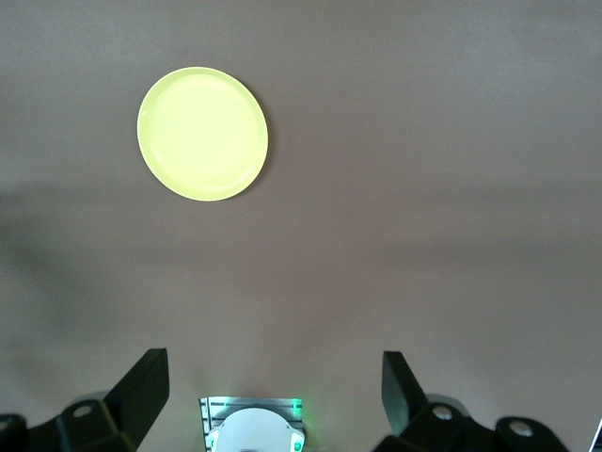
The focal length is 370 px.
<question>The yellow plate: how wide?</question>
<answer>approx. 186mm</answer>
